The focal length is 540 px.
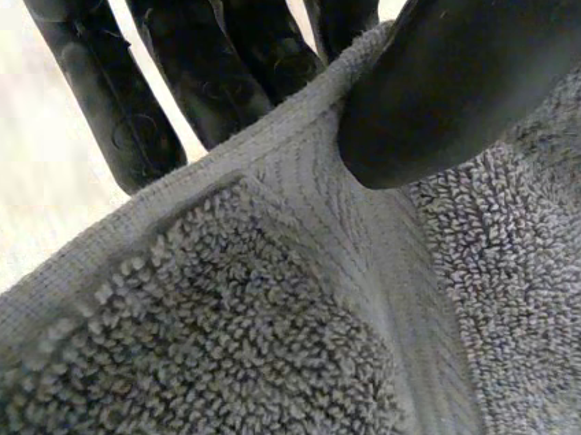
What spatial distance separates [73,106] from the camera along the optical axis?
23.75 inches

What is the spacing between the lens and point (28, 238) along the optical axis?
60.3cm

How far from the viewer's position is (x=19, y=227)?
600mm

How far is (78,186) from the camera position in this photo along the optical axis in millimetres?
613

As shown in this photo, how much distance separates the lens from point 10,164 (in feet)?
1.938

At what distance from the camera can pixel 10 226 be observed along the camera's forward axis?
1.959ft

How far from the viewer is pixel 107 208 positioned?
24.66 inches

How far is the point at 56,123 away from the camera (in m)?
0.600

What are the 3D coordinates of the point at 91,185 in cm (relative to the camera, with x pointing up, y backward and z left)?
(3.7, -61.7, 22.6)

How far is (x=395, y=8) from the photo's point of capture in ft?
2.334
